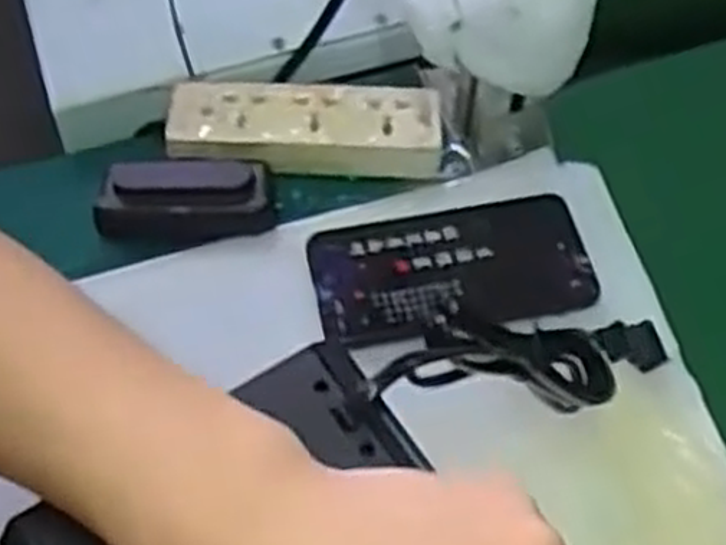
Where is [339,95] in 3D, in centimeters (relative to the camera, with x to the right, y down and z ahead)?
(-1.5, -11.3, 68.2)

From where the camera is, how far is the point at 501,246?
62.9 centimetres

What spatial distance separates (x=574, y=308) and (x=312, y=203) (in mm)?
181

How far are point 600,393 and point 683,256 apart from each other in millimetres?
277

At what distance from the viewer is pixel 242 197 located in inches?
25.26

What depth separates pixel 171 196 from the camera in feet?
2.10

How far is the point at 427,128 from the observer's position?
0.66 metres

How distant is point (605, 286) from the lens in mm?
616

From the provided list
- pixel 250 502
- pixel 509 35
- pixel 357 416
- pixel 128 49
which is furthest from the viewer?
pixel 128 49

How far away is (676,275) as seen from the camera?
77.8 centimetres

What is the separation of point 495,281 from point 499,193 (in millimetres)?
68

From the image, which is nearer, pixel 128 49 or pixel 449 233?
pixel 449 233

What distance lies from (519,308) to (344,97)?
179 mm

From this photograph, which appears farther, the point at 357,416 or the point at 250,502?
the point at 357,416

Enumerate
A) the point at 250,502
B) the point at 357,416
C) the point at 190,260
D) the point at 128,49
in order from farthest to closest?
1. the point at 128,49
2. the point at 190,260
3. the point at 357,416
4. the point at 250,502

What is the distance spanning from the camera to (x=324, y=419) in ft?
1.23

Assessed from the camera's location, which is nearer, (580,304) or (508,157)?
(580,304)

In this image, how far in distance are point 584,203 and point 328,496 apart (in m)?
0.38

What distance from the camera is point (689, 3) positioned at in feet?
2.65

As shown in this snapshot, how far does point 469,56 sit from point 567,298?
0.14 m

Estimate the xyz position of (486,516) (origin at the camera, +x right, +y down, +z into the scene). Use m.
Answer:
(0.034, 0.068, 0.313)

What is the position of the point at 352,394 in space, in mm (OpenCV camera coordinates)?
(-4, 41, 371)

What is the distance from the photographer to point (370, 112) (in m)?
0.67
